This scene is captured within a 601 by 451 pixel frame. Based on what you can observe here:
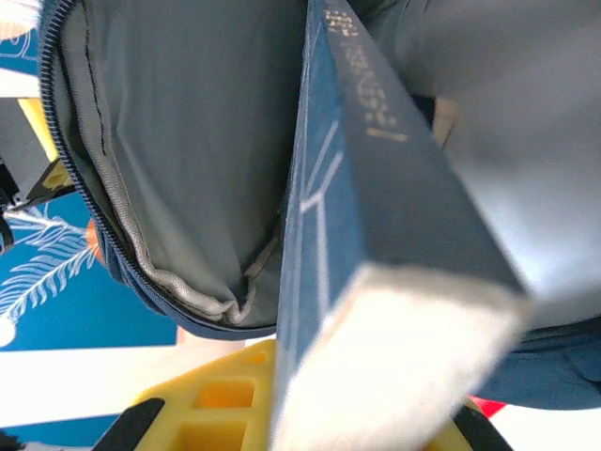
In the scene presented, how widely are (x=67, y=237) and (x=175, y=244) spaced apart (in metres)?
0.659

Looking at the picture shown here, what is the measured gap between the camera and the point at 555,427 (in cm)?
23.1

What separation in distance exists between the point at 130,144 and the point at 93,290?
67.1 cm

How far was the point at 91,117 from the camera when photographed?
13.8 cm

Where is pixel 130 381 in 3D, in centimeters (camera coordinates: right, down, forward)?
(-33.1, 30.6, 72.1)

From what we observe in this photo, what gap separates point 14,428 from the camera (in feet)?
2.087

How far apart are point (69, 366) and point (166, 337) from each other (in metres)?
0.175

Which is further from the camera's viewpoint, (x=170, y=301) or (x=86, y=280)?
(x=86, y=280)

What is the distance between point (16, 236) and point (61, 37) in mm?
705

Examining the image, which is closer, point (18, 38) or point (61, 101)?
point (61, 101)

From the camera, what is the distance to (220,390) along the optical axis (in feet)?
0.227

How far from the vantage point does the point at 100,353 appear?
0.704 m

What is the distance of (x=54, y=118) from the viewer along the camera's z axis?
0.428 feet

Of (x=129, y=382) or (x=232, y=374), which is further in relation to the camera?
(x=129, y=382)

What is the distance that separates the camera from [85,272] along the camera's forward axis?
2.333 feet

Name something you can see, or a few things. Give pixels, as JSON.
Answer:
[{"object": "dark blue book", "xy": [376, 188]}]

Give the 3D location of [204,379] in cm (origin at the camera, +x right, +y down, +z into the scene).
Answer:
(-1.8, 2.9, 7.0)

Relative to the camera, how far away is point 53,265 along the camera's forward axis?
68.9cm
